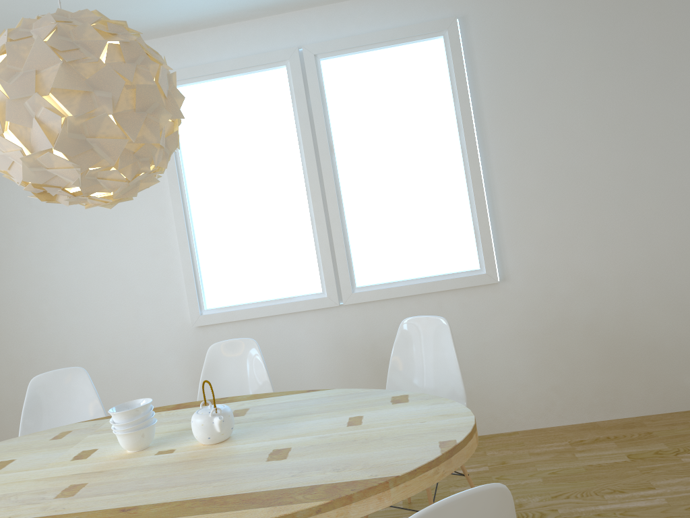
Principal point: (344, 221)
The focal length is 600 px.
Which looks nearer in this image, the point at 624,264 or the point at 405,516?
the point at 405,516

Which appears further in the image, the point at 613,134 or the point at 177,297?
the point at 177,297

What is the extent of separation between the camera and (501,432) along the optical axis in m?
3.56

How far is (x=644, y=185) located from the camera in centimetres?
345

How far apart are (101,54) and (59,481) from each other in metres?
1.36

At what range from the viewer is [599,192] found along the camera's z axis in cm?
347

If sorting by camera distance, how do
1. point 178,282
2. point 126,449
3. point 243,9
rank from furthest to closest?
1. point 178,282
2. point 243,9
3. point 126,449

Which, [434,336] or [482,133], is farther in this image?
[482,133]

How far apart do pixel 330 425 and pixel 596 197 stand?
225 cm

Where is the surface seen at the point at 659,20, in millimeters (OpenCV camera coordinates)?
(1802, -1149, 3418)

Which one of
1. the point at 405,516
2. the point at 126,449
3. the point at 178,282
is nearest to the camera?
the point at 126,449

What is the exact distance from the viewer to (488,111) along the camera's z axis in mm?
3524

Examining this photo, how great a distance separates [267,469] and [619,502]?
1737 millimetres

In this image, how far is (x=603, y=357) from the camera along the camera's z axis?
11.5ft

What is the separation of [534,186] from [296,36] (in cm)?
169

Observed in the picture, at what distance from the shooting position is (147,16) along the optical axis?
3331 mm

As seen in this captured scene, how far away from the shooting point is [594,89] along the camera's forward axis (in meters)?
3.46

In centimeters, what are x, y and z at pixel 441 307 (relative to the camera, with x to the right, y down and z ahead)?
(58, 52, 358)

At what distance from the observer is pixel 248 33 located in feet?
12.0

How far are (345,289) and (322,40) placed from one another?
59.2 inches

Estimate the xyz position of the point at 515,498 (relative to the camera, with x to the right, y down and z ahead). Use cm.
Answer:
(80, 129, 279)

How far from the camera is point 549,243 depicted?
351cm

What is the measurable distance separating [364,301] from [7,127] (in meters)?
2.28
